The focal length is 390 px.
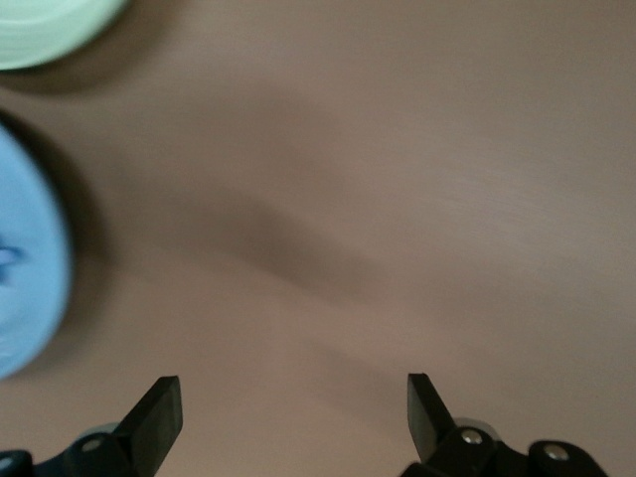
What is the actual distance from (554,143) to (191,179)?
0.704ft

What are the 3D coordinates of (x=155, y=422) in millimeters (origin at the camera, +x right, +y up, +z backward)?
(-54, -60, -125)

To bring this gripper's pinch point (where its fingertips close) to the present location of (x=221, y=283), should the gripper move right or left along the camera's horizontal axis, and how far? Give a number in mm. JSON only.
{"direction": "left", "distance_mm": 53}

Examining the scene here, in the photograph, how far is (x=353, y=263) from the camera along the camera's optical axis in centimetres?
24.1

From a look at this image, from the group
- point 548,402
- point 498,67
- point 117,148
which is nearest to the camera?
point 498,67

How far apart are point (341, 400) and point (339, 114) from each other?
7.38 inches

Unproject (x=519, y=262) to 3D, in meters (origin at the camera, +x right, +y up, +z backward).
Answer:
(0.122, -0.014, -0.235)

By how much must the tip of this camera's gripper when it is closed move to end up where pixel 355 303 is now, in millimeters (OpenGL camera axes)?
(33, 19, -83)

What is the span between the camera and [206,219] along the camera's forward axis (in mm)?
240

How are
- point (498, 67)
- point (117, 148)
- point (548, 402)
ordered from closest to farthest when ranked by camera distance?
point (498, 67) < point (117, 148) < point (548, 402)

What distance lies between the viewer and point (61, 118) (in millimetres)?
230

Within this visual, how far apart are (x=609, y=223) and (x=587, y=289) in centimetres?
4.2

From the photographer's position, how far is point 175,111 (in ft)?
0.744

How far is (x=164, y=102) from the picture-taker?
22.6cm

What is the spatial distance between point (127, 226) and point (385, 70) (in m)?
0.184

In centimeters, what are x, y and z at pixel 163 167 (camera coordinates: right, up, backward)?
(-9.6, 4.4, -23.5)

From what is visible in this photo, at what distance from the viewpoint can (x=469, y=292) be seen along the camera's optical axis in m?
0.241

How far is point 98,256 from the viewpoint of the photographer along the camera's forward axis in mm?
250

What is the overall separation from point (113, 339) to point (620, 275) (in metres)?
0.331

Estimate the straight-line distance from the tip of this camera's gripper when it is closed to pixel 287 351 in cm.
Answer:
9.5

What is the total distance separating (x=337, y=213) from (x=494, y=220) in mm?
94

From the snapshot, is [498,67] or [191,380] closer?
[498,67]

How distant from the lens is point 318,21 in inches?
8.36

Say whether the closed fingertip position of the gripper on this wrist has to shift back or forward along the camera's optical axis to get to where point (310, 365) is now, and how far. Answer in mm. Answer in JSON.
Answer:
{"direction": "forward", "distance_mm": 95}

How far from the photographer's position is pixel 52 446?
0.941 ft

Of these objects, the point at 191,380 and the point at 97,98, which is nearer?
the point at 97,98

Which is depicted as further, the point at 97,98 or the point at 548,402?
the point at 548,402
